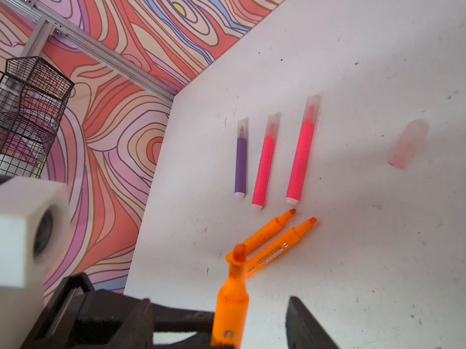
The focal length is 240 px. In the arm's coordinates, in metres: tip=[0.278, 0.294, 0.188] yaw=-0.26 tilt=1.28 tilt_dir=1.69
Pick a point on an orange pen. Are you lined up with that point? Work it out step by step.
Orange pen: at (232, 298)
Going straight down, the gripper lands at: (390, 332)
Offset right in the picture ≈ -0.006 m
Offset up in the picture ≈ 0.007 m
Picture right, in the arm's axes = (cos(yaw), sin(yaw)) = (cos(-0.26), sin(-0.26)) = (0.966, -0.257)
Picture up, in the arm's axes = (-sin(yaw), cos(yaw)) = (0.257, 0.966)
Move = offset right · picture right + offset up · picture up = -0.006 · (0.966, -0.257) + 0.007 · (0.257, 0.966) = (-0.004, 0.008) m
Goal = tip + move = (0.278, 0.294) + (-0.004, 0.008) = (0.274, 0.302) m
Distance to move = √((-0.004)² + 0.008²) = 0.009 m
Lined up (within 0.02 m)? 0.009 < 0.02, so yes
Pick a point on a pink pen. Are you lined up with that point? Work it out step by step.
Pink pen: at (294, 189)
Going straight down, the gripper lands at: (390, 332)
Offset right in the picture ≈ -0.043 m
Offset up in the picture ≈ 0.135 m
Picture right, in the arm's axes = (cos(yaw), sin(yaw)) = (cos(-0.26), sin(-0.26)) = (0.966, -0.257)
Picture up, in the arm's axes = (-sin(yaw), cos(yaw)) = (0.257, 0.966)
Move = offset right · picture right + offset up · picture up = -0.043 · (0.966, -0.257) + 0.135 · (0.257, 0.966) = (-0.007, 0.141) m
Goal = tip + move = (0.278, 0.294) + (-0.007, 0.141) = (0.271, 0.435) m
Distance to move = √((-0.007)² + 0.141²) = 0.141 m
Lined up (within 0.02 m)? 0.141 ≥ 0.02, so no
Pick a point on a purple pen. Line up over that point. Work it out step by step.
Purple pen: at (241, 142)
Going straight down, the gripper lands at: (390, 332)
Offset right in the picture ≈ -0.115 m
Offset up in the picture ≈ 0.258 m
Picture right, in the arm's axes = (cos(yaw), sin(yaw)) = (cos(-0.26), sin(-0.26)) = (0.966, -0.257)
Picture up, in the arm's axes = (-sin(yaw), cos(yaw)) = (0.257, 0.966)
Move = offset right · picture right + offset up · picture up = -0.115 · (0.966, -0.257) + 0.258 · (0.257, 0.966) = (-0.045, 0.279) m
Goal = tip + move = (0.278, 0.294) + (-0.045, 0.279) = (0.233, 0.573) m
Distance to move = √((-0.045)² + 0.279²) = 0.283 m
Lined up already (within 0.02 m)? 0.283 ≥ 0.02, so no
